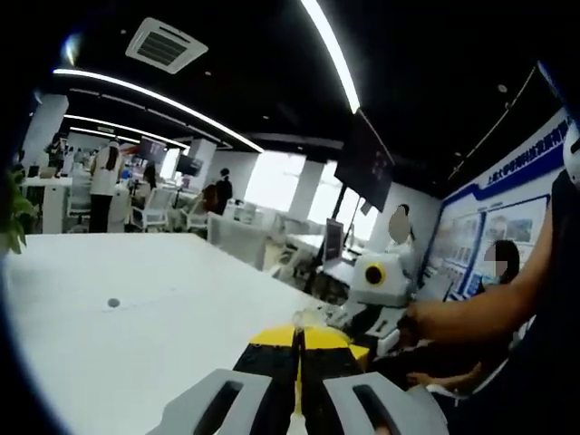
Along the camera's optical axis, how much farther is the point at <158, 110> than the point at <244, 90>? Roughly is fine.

Roughly 0.5 meters.

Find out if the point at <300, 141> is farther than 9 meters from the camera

No.

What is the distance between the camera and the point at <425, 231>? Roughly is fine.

Roughly 3.5 meters.

